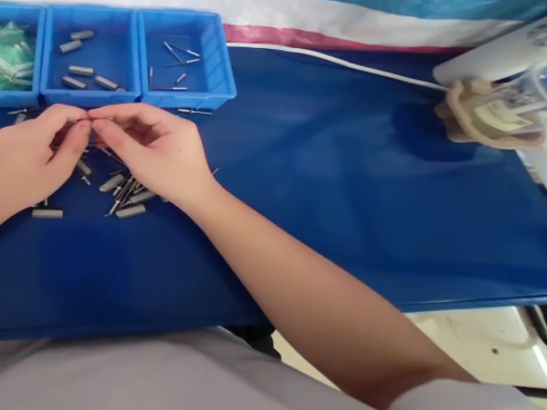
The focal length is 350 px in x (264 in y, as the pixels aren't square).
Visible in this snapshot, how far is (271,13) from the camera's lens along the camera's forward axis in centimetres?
39.1

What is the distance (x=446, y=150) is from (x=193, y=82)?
37.7 cm

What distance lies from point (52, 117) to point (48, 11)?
0.180 meters

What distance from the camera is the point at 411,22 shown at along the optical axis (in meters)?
0.451

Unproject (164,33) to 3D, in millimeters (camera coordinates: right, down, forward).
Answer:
(-108, -262, 356)

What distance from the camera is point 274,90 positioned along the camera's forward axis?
0.647m

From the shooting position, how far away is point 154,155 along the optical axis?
0.269 meters

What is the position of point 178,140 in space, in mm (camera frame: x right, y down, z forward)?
(-68, -65, 272)

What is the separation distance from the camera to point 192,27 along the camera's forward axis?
37.3 centimetres

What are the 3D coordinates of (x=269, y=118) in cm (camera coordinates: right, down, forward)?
(0.2, -21.4, 68.9)

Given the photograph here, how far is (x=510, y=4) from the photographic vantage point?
46.8 cm

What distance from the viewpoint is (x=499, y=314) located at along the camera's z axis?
1.632 metres

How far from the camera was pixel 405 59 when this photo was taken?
544 millimetres

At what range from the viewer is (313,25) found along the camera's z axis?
16.97 inches
